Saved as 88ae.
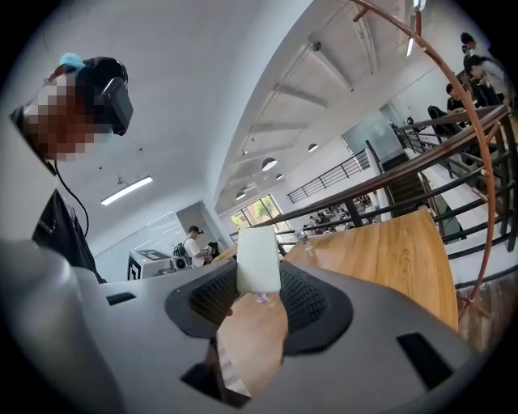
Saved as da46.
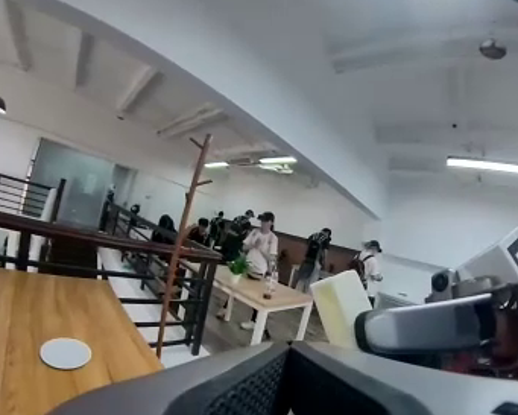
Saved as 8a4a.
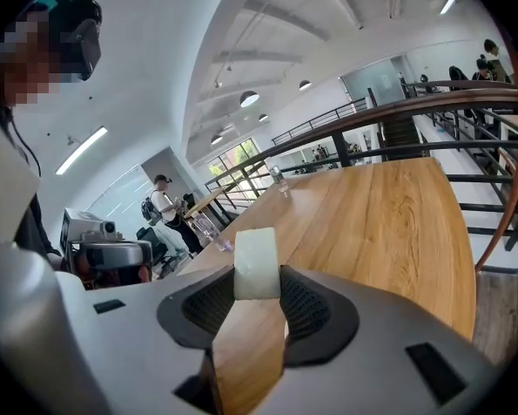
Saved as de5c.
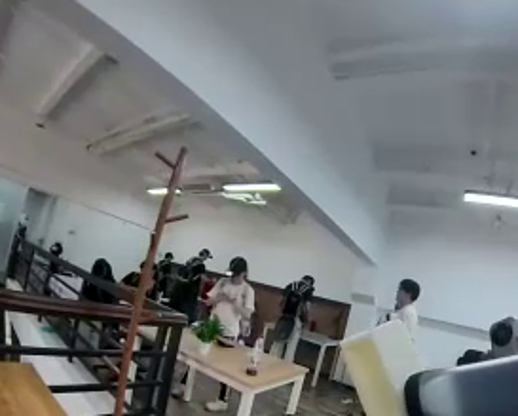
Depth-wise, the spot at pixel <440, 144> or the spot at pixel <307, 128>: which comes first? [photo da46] The spot at pixel <307, 128>.
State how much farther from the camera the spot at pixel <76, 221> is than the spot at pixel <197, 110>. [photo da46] Around 67 cm.
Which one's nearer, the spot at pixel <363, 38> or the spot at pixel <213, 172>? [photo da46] The spot at pixel <363, 38>.
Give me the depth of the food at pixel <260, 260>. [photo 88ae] Around 10 cm.
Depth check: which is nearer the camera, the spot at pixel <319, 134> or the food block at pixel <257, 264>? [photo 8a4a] The food block at pixel <257, 264>.
